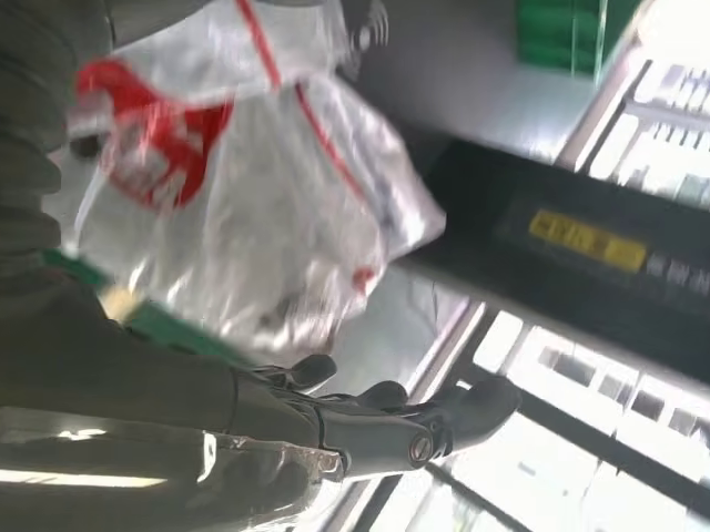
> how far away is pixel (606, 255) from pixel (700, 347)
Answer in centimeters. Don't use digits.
nine centimetres
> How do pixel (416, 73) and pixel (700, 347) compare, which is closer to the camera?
pixel (700, 347)
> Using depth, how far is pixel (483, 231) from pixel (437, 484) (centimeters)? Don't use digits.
two hundred eighty-two centimetres
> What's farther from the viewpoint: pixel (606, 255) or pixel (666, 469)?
pixel (666, 469)
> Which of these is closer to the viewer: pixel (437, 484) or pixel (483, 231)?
pixel (483, 231)
